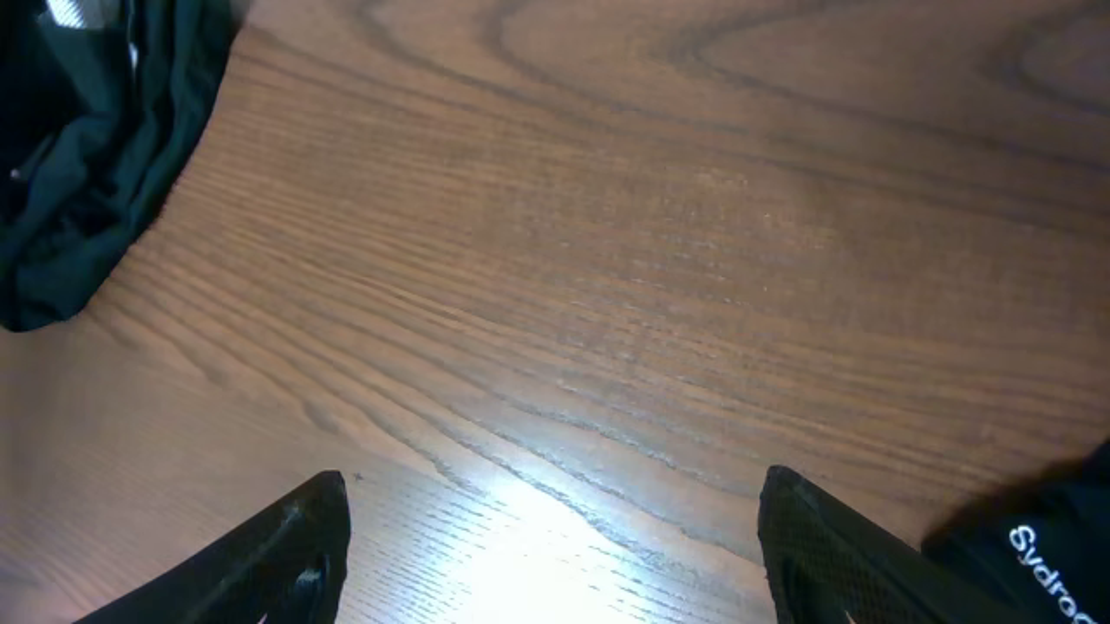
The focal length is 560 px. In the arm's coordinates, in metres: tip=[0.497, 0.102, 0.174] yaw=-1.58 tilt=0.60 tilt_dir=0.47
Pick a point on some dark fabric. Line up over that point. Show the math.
Dark fabric: at (101, 122)
Going straight down, the gripper lands at: (666, 417)
Error right in the image ≈ -0.361 m
Error up in the image ≈ 0.182 m
Image right, in the arm's axes = (cos(yaw), sin(yaw)) = (cos(-1.58), sin(-1.58)) = (-0.009, -1.000)
Image up, in the arm's axes = (-sin(yaw), cos(yaw)) = (1.000, -0.009)
Move = error right * image right + error up * image up = -0.361 * (-0.009, -1.000) + 0.182 * (1.000, -0.009) = (0.185, 0.359) m
New position = tip + move = (0.497, 0.102) + (0.185, 0.359) = (0.682, 0.461) m
Length of the move = sqrt(0.185^2 + 0.359^2) = 0.404 m
Already lined up (within 0.02 m)? 0.404 >= 0.02, so no
